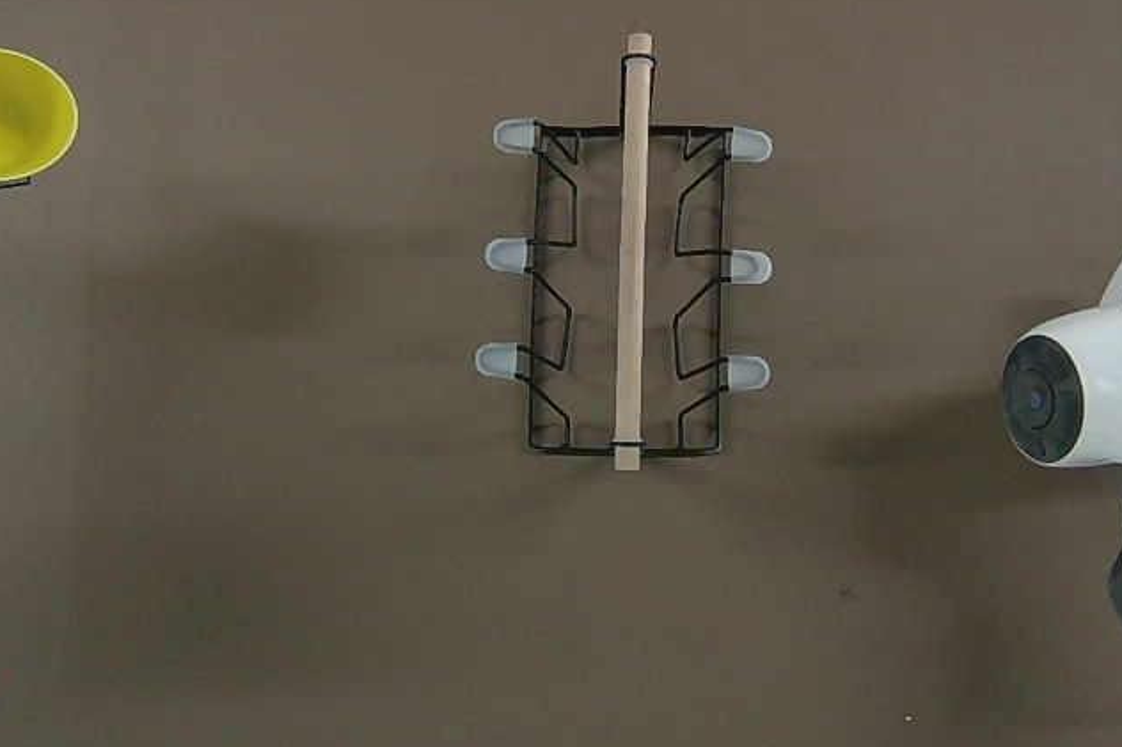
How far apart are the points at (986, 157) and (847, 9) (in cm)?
14.5
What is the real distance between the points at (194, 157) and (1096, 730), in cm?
74.1
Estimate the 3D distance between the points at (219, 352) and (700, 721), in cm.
41.8
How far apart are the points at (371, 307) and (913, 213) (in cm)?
39.0
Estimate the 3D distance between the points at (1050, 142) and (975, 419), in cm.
20.7
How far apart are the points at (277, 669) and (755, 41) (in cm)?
55.2
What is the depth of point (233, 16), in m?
0.882
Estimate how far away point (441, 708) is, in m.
0.823
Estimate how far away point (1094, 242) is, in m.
0.859
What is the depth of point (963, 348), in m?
0.853
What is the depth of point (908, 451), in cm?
84.4
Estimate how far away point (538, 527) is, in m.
0.841
